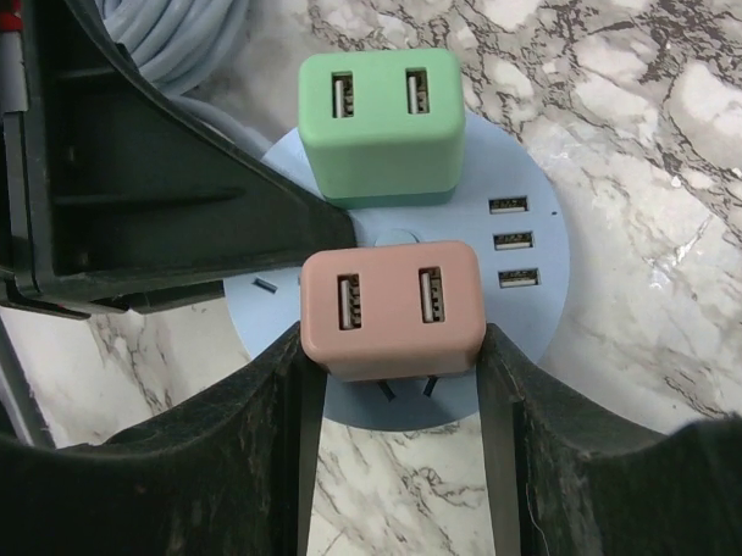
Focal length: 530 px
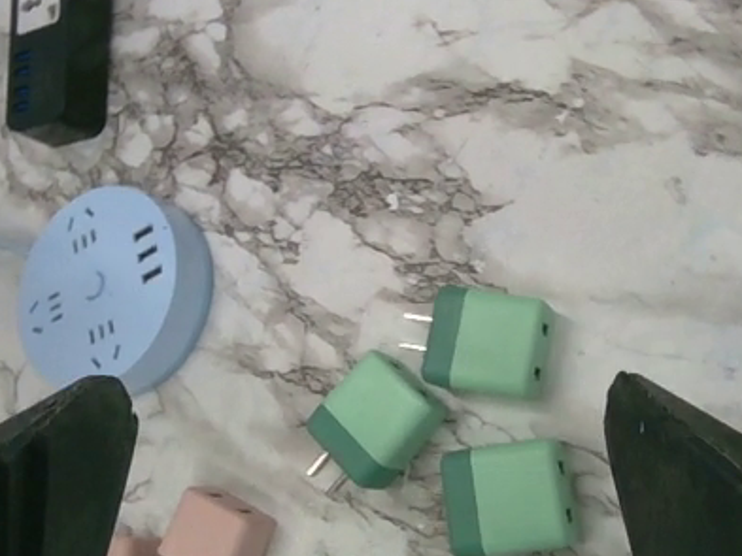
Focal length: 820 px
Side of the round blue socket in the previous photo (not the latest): right.
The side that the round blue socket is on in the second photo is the left.
